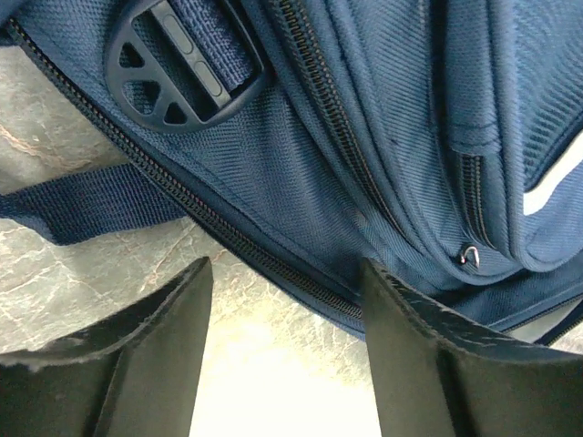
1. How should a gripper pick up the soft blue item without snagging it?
Pinch a thick fold of the fabric gently and lift slowly, keeping clear of the zips and the dangling strap.
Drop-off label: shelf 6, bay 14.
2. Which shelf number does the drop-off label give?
The label gives shelf 6.
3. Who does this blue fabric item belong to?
I can't tell who owns it from the photo.
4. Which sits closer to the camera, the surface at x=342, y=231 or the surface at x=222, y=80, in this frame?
The surface at x=222, y=80
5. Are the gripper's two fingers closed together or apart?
They are apart, with a clear gap between them.
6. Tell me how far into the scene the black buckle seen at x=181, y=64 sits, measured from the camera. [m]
0.094 metres
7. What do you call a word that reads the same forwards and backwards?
It's called a palindrome, like the word 'level'.
